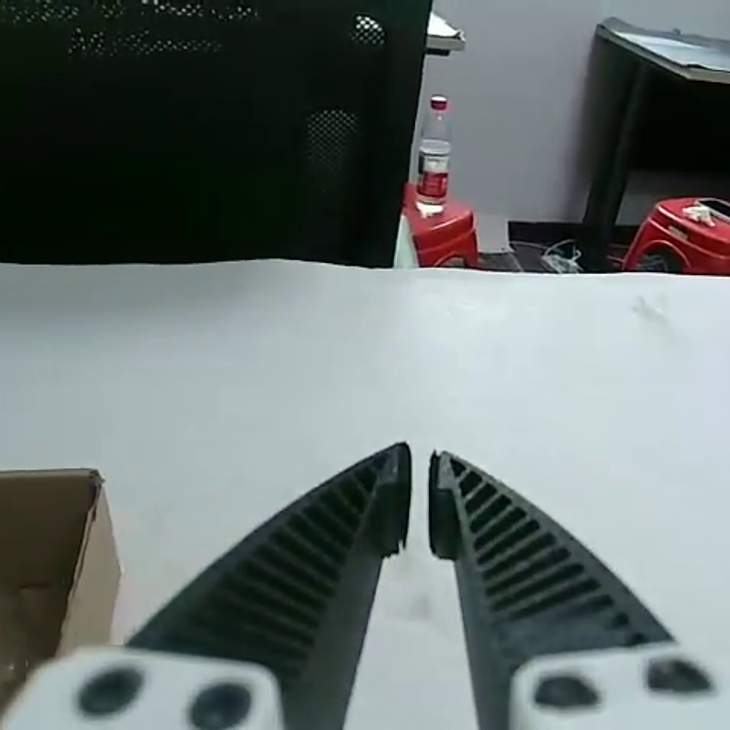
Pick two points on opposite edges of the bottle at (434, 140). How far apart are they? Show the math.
True size ≈ 21.9 cm
Edges: (431, 214), (437, 97)
Size in pixels = √((437 − 431)² + (214 − 97)²) = 117 px
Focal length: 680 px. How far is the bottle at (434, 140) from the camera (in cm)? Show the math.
Depth = focal length × true size ÷ size in pixels = 680 × 21.9 ÷ 117 = 127.3 cm
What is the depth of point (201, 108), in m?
0.468
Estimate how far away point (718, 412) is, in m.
0.387
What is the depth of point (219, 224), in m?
0.534
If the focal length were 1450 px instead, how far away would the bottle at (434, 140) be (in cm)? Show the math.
Depth = focal length × true size ÷ size in pixels = 1450 × 21.9 ÷ 117 = 271.4 cm
